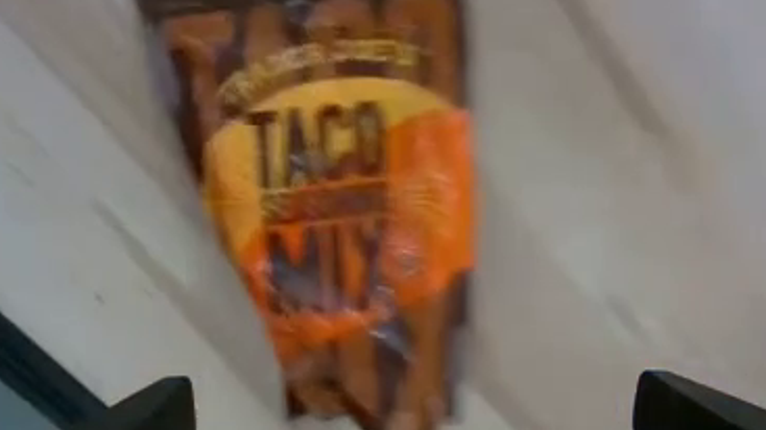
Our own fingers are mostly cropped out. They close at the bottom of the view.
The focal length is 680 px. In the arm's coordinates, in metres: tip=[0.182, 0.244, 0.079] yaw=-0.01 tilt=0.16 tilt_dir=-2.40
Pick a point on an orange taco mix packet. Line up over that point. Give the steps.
Orange taco mix packet: at (339, 259)
Where the gripper would land: (440, 246)
Error right in the picture ≈ -0.025 m
Error up in the picture ≈ -0.002 m
Picture right, in the arm's axes = (cos(yaw), sin(yaw)) = (cos(-0.01), sin(-0.01)) = (1.000, -0.010)
Picture up, in the arm's axes = (-sin(yaw), cos(yaw)) = (0.010, 1.000)
Move = error right * picture right + error up * picture up = -0.025 * (1.000, -0.010) + (-0.002) * (0.010, 1.000) = (-0.025, -0.002) m
Goal = tip + move = (0.182, 0.244) + (-0.025, -0.002) = (0.157, 0.242) m
Distance to move = sqrt((-0.025)^2 + (-0.002)^2) = 0.025 m
Lined up before the move (within 0.02 m)? 0.025 >= 0.02, so no
